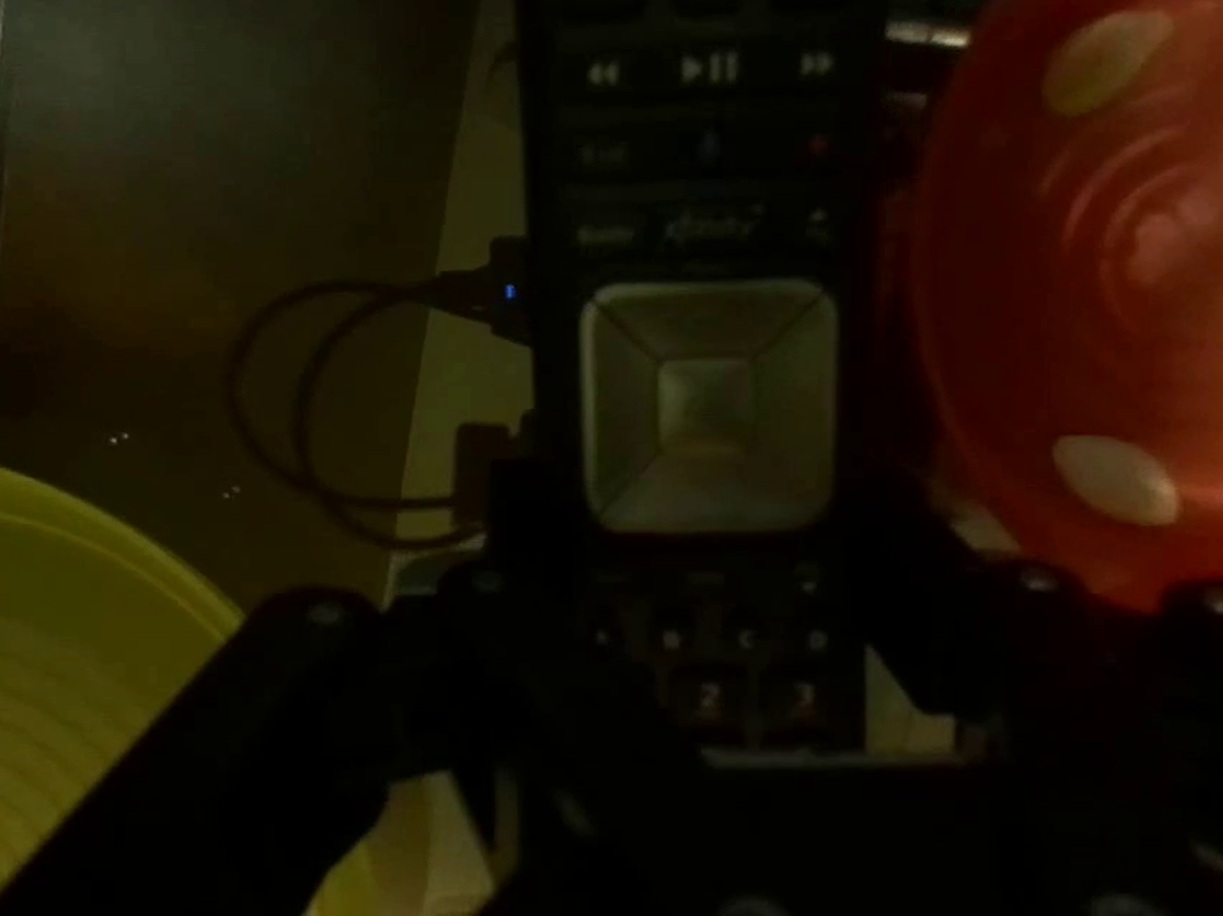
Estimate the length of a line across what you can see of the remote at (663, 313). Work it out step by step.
Real size ≈ 4.4 cm
Endpoints: (529, 313), (862, 313)
Size in pixels = 862 - 529 = 333 px
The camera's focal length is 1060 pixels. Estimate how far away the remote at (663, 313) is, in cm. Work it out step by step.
Distance from the camera = focal length * real size / size in pixels = 1060 * 4.4 / 333 = 14.0 cm
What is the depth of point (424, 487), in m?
0.287
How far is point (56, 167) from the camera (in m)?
0.289
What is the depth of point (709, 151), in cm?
13.5
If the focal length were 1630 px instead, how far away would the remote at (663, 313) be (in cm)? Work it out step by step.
Distance from the camera = focal length * real size / size in pixels = 1630 * 4.4 / 333 = 21.5 cm
